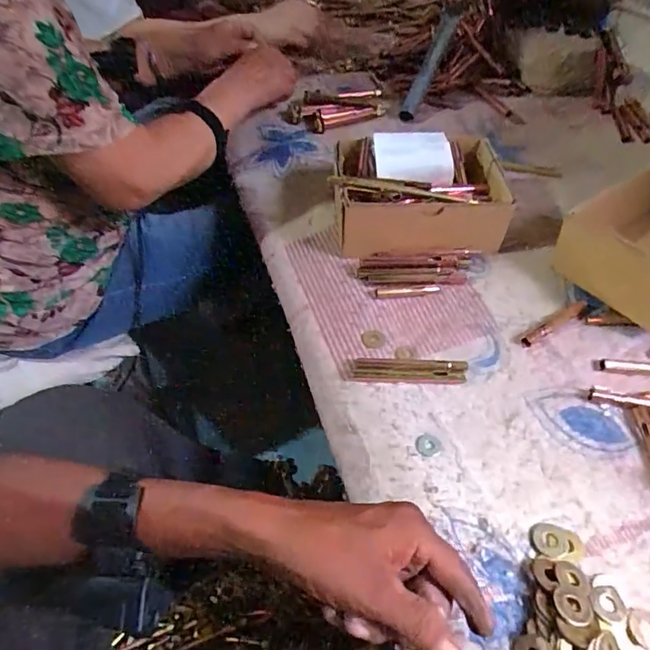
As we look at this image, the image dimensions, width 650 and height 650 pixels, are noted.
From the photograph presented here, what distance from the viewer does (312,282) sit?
540 mm

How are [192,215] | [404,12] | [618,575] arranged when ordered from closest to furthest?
[618,575]
[192,215]
[404,12]

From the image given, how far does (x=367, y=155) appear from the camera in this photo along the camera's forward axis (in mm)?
576

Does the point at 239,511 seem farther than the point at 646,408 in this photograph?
No

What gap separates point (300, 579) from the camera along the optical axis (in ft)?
0.904

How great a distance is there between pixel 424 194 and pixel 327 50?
1.520 feet

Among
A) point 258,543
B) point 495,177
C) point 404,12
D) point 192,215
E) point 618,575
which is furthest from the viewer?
point 404,12

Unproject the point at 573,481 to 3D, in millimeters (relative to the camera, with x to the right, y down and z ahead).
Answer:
(203, 127, 399)

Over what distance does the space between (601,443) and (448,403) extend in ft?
0.428

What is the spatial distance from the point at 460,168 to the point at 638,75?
404 millimetres

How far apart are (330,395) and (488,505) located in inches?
6.39

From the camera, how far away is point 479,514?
15.05 inches

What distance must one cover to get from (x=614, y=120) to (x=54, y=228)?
79.4 cm

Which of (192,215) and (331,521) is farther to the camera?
(192,215)

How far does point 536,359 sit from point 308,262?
0.851 ft

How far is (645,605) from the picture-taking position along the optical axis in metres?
0.342

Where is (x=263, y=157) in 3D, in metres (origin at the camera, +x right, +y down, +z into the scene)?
(-0.085, -0.232, 0.679)

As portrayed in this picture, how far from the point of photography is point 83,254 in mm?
605

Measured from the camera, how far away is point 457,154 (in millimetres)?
581

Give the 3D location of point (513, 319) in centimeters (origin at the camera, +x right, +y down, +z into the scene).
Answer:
(19.4, -0.6, 50.4)

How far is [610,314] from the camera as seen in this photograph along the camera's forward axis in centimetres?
49.3

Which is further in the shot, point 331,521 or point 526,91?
point 526,91

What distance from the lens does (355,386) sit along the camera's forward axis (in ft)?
1.491
